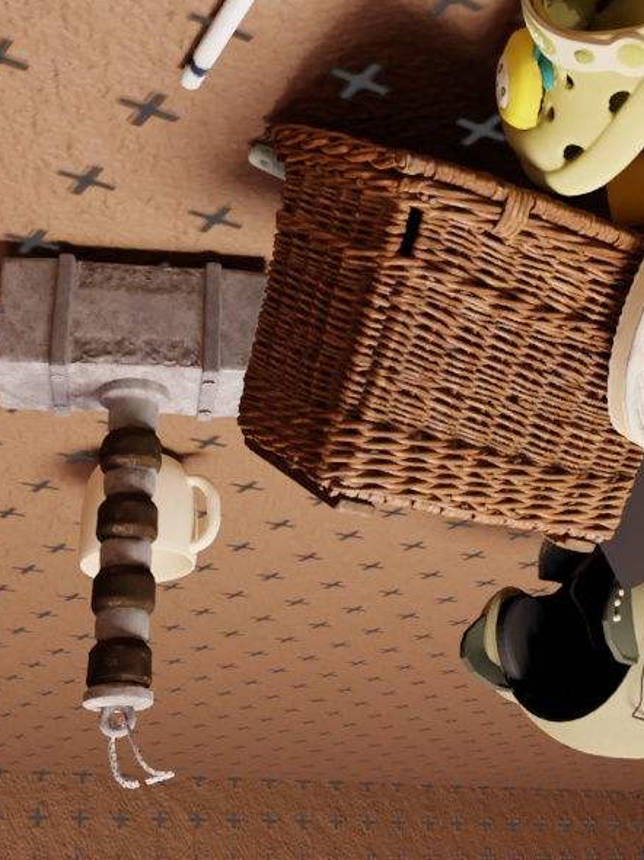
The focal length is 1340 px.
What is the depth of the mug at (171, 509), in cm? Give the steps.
Edges: (82, 518), (221, 518)
True size ≈ 12.1 cm
Size in pixels = 221 − 82 = 139 px
Distance = focal length × true size ÷ size in pixels = 1340 × 12.1 ÷ 139 = 116.6 cm
